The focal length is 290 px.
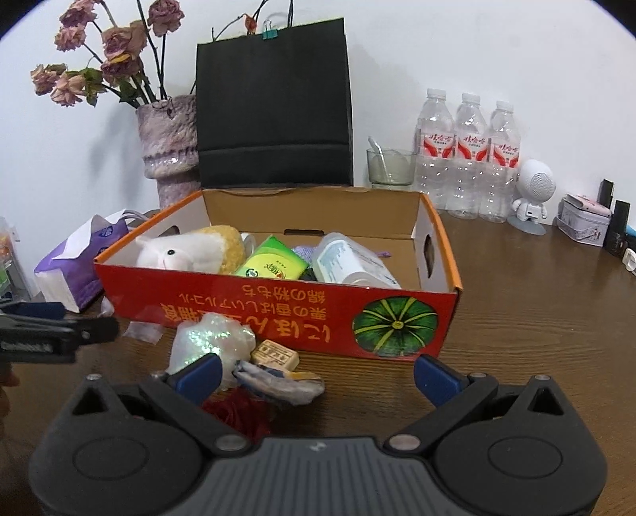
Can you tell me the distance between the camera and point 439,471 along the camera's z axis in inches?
1.77

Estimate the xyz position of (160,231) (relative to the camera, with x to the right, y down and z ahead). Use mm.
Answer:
(-198, -69, 329)

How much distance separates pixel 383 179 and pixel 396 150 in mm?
88

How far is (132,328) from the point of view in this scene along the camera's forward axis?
256 mm

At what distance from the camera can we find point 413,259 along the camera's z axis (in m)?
0.345

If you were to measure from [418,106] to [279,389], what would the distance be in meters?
0.496

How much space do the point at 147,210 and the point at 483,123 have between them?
757 millimetres

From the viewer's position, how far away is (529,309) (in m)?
0.257

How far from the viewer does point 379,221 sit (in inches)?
15.04

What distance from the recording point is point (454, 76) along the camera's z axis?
374mm

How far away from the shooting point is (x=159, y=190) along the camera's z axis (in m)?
0.494

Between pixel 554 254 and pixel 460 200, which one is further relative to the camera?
pixel 460 200

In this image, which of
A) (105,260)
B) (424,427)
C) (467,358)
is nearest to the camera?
(424,427)

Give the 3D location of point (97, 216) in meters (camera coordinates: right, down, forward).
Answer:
(-0.273, -0.087, 0.282)

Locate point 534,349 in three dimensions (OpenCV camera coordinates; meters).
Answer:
(0.195, 0.057, 0.211)

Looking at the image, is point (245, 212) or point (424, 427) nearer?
point (424, 427)

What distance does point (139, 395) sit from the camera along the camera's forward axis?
0.245 ft

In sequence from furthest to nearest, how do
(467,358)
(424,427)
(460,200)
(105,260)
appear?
(460,200)
(105,260)
(467,358)
(424,427)

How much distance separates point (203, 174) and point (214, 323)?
0.359m

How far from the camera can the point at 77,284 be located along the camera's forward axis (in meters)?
0.266

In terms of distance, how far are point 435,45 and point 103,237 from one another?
588 mm

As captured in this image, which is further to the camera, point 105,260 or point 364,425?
point 105,260

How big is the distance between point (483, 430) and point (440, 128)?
0.472 m
